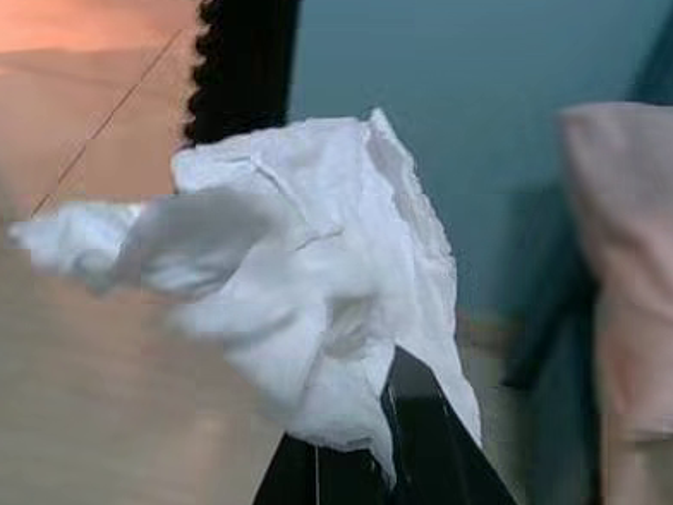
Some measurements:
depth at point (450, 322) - 11.6 centimeters.
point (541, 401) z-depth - 99.8 centimeters.
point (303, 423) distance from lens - 7.6 centimeters.
